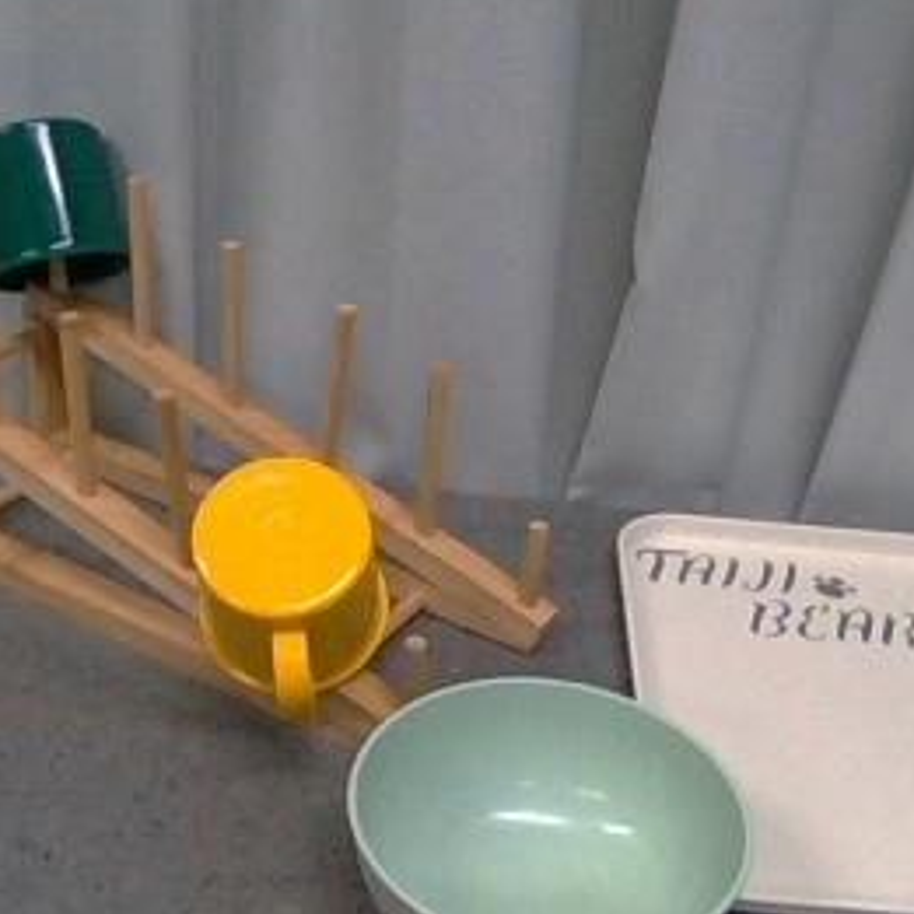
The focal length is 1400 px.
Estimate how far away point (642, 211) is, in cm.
65.8
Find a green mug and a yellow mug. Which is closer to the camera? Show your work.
Green mug: at (40, 173), depth ≈ 67.1 cm
Yellow mug: at (281, 530), depth ≈ 51.4 cm
Comparison: 51.4 < 67.1
Closer: yellow mug
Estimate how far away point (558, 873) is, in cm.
51.2
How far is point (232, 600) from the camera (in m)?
0.505
